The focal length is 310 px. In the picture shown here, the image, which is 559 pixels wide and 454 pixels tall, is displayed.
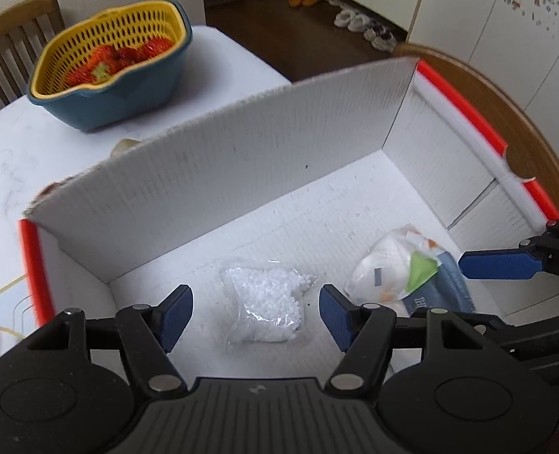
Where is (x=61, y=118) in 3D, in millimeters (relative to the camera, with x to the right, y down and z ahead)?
(-213, -106, 238)

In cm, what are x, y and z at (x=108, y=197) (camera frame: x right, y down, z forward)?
(-9.1, -1.6, 14.9)

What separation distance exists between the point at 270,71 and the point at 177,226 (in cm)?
23.3

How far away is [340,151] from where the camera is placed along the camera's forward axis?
0.814ft

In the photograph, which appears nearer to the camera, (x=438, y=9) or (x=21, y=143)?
(x=21, y=143)

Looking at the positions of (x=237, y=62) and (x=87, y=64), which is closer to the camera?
(x=87, y=64)

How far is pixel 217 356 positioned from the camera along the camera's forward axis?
0.647 ft

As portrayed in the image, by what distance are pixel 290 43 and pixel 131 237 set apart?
72.77 inches

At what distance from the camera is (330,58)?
1.59m

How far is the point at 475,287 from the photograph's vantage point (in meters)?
0.23

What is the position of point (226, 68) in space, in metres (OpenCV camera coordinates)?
(-0.061, -0.189, 0.335)

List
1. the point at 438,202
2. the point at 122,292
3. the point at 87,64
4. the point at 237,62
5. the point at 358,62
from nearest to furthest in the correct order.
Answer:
the point at 122,292 < the point at 438,202 < the point at 87,64 < the point at 237,62 < the point at 358,62

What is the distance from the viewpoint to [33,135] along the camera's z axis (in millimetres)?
278

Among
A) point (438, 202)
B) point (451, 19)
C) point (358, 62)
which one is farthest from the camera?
point (358, 62)

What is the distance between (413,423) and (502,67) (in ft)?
5.82

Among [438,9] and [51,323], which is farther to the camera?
[438,9]

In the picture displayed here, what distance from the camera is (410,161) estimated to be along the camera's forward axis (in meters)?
0.26

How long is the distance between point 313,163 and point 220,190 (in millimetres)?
80

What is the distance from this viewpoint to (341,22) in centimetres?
172.5

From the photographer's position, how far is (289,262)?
0.758 ft

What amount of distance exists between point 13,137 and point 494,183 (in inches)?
20.02

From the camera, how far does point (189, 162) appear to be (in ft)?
0.55

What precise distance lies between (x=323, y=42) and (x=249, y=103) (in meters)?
1.90
